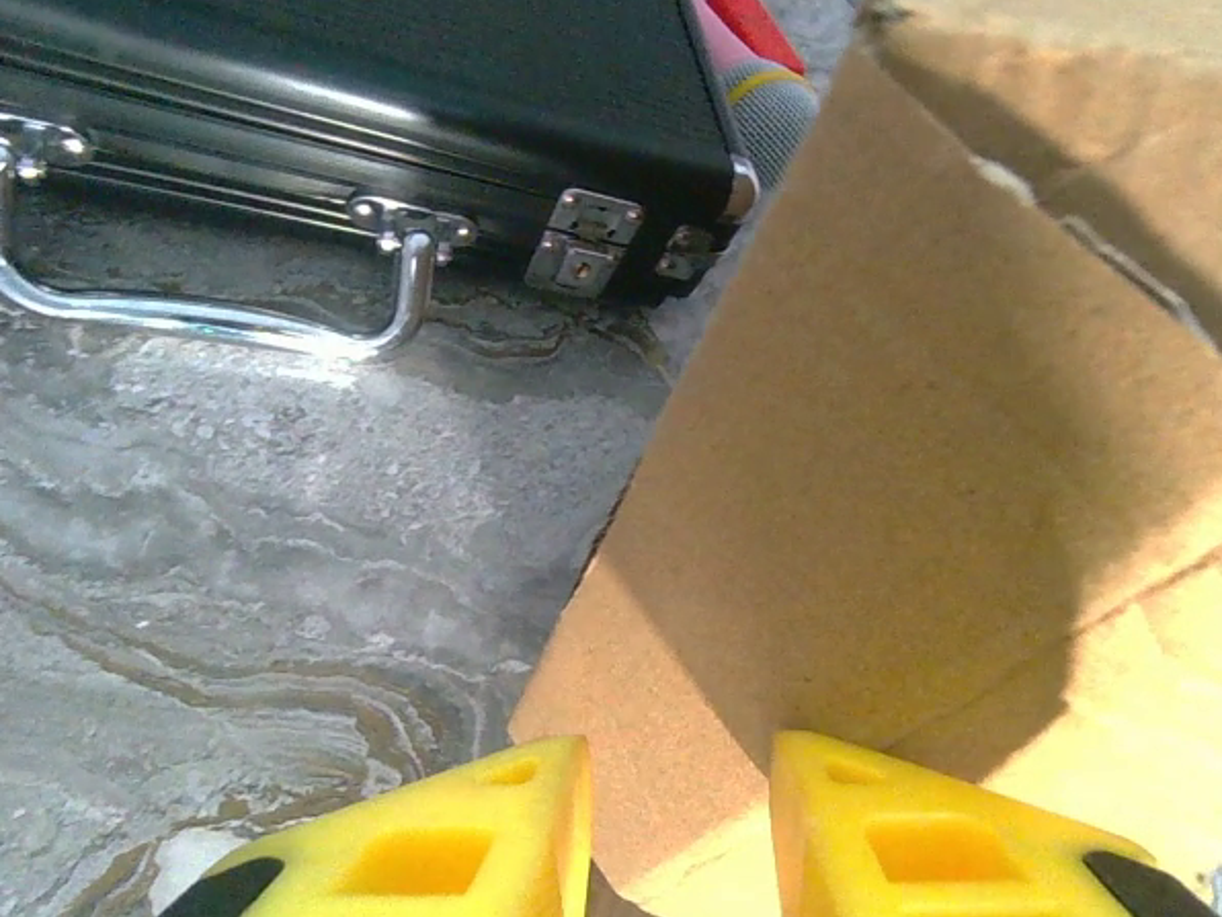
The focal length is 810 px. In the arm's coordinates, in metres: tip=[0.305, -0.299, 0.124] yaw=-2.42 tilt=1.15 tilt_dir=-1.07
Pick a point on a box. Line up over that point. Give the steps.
Box: at (958, 515)
Spot straight below the gripper: (453, 911)
Offset right in the picture ≈ 0.007 m
Offset up in the picture ≈ 0.012 m
Picture right, in the arm's axes = (cos(yaw), sin(yaw)) = (cos(-2.42), sin(-2.42)) = (-0.751, -0.661)
Picture up, in the arm's axes = (-sin(yaw), cos(yaw)) = (0.661, -0.751)
Move = offset right · picture right + offset up · picture up = 0.007 · (-0.751, -0.661) + 0.012 · (0.661, -0.751) = (0.003, -0.014) m
Goal = tip + move = (0.305, -0.299) + (0.003, -0.014) = (0.308, -0.313) m
Distance to move = √(0.003² + (-0.014)²) = 0.014 m
Lined up before the move (within 0.02 m)? 0.014 < 0.02, so yes
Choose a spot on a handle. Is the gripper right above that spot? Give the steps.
Handle: at (421, 243)
Spot straight below the gripper: (453, 911)
Offset right in the picture ≈ -0.044 m
Offset up in the picture ≈ 0.157 m
Picture right, in the arm's axes = (cos(yaw), sin(yaw)) = (cos(-2.42), sin(-2.42)) = (-0.751, -0.661)
Picture up, in the arm's axes = (-sin(yaw), cos(yaw)) = (0.661, -0.751)
Move = offset right · picture right + offset up · picture up = -0.044 · (-0.751, -0.661) + 0.157 · (0.661, -0.751) = (0.137, -0.089) m
Goal = tip + move = (0.305, -0.299) + (0.137, -0.089) = (0.442, -0.388) m
Distance to move = √(0.137² + (-0.089)²) = 0.163 m
Lined up (within 0.02 m)? 0.163 ≥ 0.02, so no
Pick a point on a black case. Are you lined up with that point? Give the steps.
Black case: at (540, 124)
Spot straight below the gripper: (453, 911)
Offset right in the picture ≈ -0.024 m, ignoring height (the point only appears right of the landing spot because of the viewpoint)
Offset up in the picture ≈ 0.181 m
Picture right, in the arm's axes = (cos(yaw), sin(yaw)) = (cos(-2.42), sin(-2.42)) = (-0.751, -0.661)
Picture up, in the arm's axes = (-sin(yaw), cos(yaw)) = (0.661, -0.751)
Move = offset right · picture right + offset up · picture up = -0.024 · (-0.751, -0.661) + 0.181 · (0.661, -0.751) = (0.138, -0.120) m
Goal = tip + move = (0.305, -0.299) + (0.138, -0.120) = (0.443, -0.419) m
Distance to move = √(0.138² + (-0.120)²) = 0.183 m
Lined up (within 0.02 m)? 0.183 ≥ 0.02, so no
